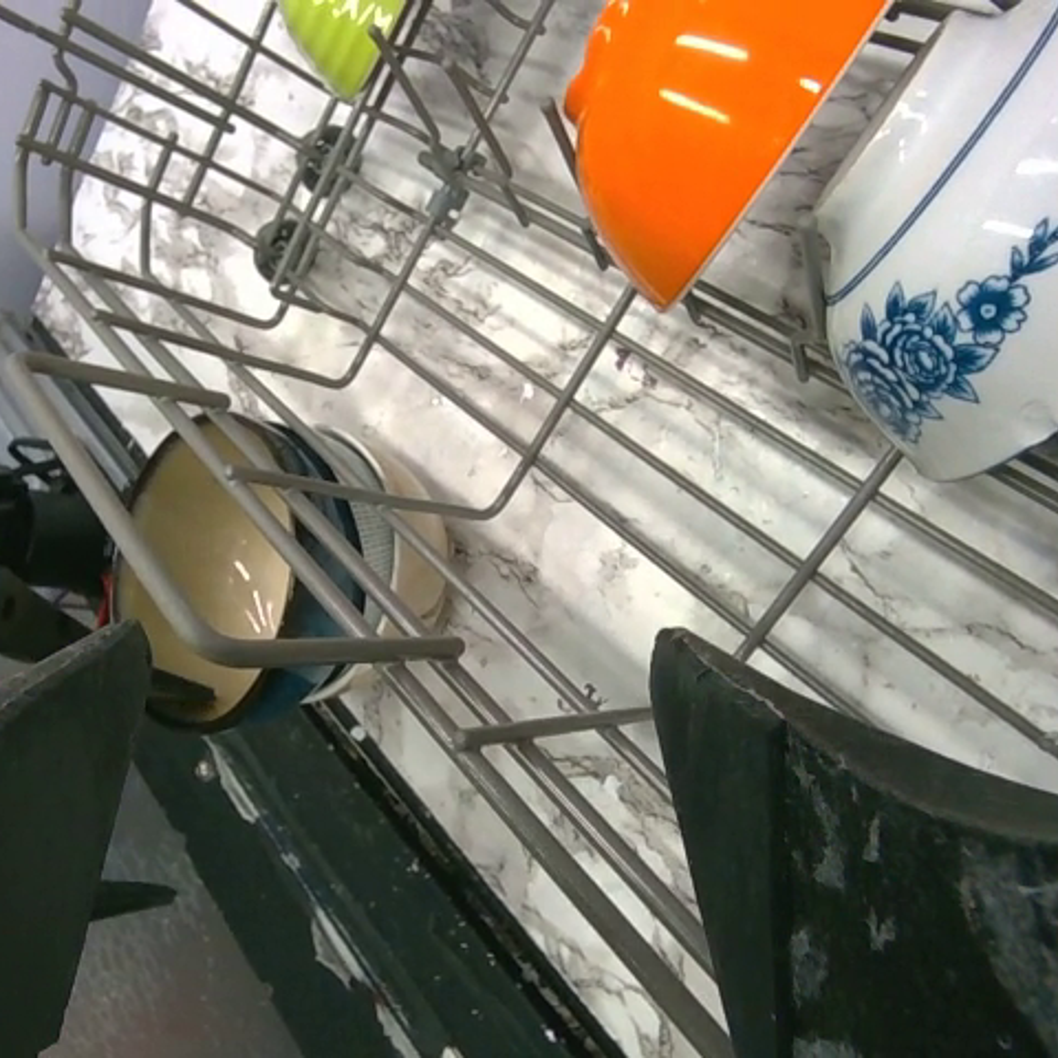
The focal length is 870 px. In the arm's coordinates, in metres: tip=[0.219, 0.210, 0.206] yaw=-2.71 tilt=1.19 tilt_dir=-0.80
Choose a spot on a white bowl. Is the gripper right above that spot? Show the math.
White bowl: at (973, 219)
Where the gripper would land: (777, 673)
Error right in the picture ≈ 0.087 m
Error up in the picture ≈ 0.077 m
Picture right, in the arm's axes = (cos(yaw), sin(yaw)) = (cos(-2.71), sin(-2.71)) = (-0.908, -0.418)
Picture up, in the arm's axes = (-sin(yaw), cos(yaw)) = (0.418, -0.908)
Move = error right · picture right + error up · picture up = 0.087 · (-0.908, -0.418) + 0.077 · (0.418, -0.908) = (-0.047, -0.106) m
Target = tip + move = (0.219, 0.210) + (-0.047, -0.106) = (0.172, 0.104) m
Distance to move = √((-0.047)² + (-0.106)²) = 0.116 m
Lined up (within 0.02 m)? 0.116 ≥ 0.02, so no
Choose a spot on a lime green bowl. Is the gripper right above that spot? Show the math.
Lime green bowl: at (340, 38)
Where the gripper would land: (777, 673)
Error right in the picture ≈ -0.109 m
Error up in the picture ≈ 0.245 m
Picture right, in the arm's axes = (cos(yaw), sin(yaw)) = (cos(-2.71), sin(-2.71)) = (-0.908, -0.418)
Picture up, in the arm's axes = (-sin(yaw), cos(yaw)) = (0.418, -0.908)
Move = error right · picture right + error up · picture up = -0.109 · (-0.908, -0.418) + 0.245 · (0.418, -0.908) = (0.201, -0.177) m
Target = tip + move = (0.219, 0.210) + (0.201, -0.177) = (0.420, 0.033) m
Distance to move = √(0.201² + (-0.177)²) = 0.268 m
Lined up (within 0.02 m)? 0.268 ≥ 0.02, so no
